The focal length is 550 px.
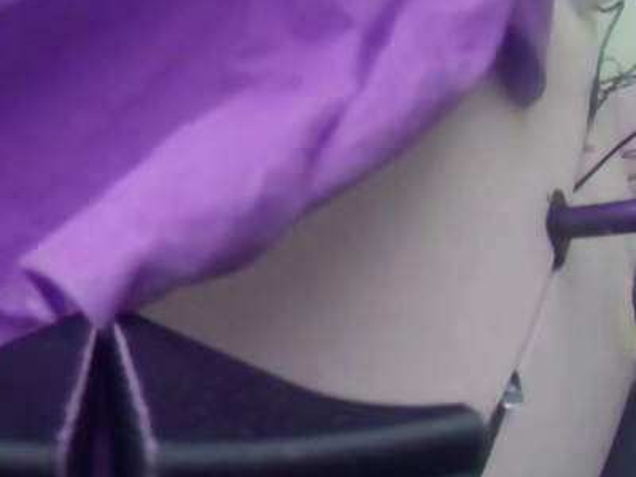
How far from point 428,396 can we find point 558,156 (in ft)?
0.904

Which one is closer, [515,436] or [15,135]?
[15,135]

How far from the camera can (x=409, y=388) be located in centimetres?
32.8

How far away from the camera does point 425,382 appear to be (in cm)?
33.8

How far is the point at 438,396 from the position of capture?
1.146 ft

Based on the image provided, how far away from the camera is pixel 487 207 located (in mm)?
390

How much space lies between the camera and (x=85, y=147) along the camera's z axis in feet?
0.659

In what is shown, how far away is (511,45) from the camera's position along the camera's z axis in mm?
402

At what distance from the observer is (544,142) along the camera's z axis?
18.45 inches

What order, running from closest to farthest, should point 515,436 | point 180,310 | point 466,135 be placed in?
point 180,310
point 466,135
point 515,436

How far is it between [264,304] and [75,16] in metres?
0.156

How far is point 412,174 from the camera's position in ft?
1.091

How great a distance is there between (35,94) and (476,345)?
323 millimetres

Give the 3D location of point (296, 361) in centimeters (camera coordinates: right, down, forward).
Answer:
(-0.8, 6.0, 26.9)

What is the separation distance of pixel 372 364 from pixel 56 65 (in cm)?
22.5

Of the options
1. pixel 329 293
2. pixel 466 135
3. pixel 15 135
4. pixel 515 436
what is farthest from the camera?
pixel 515 436

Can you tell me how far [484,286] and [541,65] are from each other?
18.9 centimetres

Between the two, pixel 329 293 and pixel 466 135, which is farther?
pixel 466 135

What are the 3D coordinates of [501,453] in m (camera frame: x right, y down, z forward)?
(0.168, 0.175, 0.420)

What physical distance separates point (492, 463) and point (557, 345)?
0.132 meters

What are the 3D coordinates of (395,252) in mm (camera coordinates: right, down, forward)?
(45, 8, 318)

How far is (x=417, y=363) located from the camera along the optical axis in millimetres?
332

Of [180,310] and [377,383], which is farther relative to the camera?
[377,383]
